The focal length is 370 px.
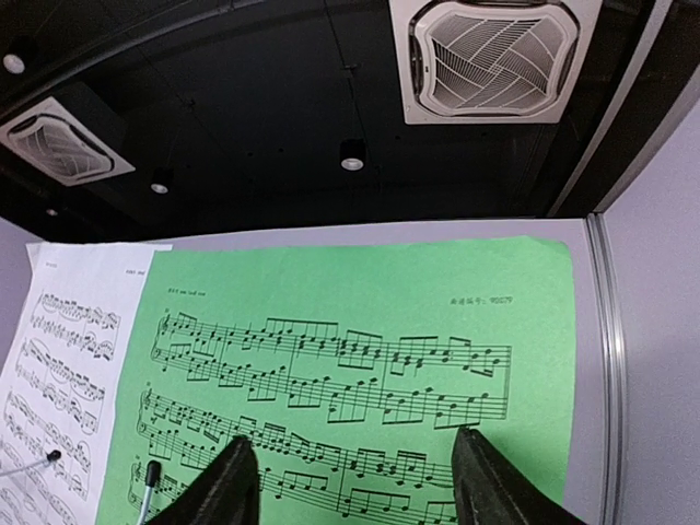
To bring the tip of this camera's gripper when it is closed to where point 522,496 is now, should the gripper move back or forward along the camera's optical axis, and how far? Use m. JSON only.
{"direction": "back", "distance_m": 0.035}

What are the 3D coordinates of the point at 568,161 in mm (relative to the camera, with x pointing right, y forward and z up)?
(1589, 2352, 727)

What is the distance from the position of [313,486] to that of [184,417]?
71 mm

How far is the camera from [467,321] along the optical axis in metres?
0.12

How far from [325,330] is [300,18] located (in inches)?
79.51

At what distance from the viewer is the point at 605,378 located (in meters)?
0.49

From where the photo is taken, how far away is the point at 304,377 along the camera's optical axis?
0.446 feet

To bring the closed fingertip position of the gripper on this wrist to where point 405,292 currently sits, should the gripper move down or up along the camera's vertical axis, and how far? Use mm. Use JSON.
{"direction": "up", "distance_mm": 41}

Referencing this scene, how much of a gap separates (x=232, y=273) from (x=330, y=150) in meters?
2.78

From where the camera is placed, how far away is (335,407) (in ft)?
0.41

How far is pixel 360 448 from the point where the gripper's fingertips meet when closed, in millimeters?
26

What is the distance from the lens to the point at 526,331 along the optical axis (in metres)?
0.11

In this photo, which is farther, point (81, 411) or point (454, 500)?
point (81, 411)

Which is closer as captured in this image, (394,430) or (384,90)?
(394,430)

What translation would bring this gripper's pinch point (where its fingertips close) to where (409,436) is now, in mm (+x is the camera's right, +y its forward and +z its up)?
(18, 18, -5)

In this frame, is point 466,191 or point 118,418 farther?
point 466,191

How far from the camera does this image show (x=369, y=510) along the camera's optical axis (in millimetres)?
106

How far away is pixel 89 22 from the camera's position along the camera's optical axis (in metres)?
1.28

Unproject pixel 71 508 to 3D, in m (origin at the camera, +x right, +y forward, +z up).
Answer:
(-0.171, 0.148, -0.152)

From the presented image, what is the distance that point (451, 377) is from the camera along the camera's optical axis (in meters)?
0.12

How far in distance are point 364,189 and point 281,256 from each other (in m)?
3.35

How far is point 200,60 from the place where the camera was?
185.5cm

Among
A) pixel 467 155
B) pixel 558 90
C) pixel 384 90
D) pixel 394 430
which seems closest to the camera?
pixel 394 430

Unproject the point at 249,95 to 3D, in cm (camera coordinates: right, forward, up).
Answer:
(-65.1, 217.8, 105.8)

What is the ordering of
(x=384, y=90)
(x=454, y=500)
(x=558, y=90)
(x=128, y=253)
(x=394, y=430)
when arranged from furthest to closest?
(x=384, y=90) > (x=558, y=90) > (x=128, y=253) > (x=394, y=430) > (x=454, y=500)

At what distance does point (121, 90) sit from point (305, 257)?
2.56m

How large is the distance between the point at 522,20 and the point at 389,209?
93.44 inches
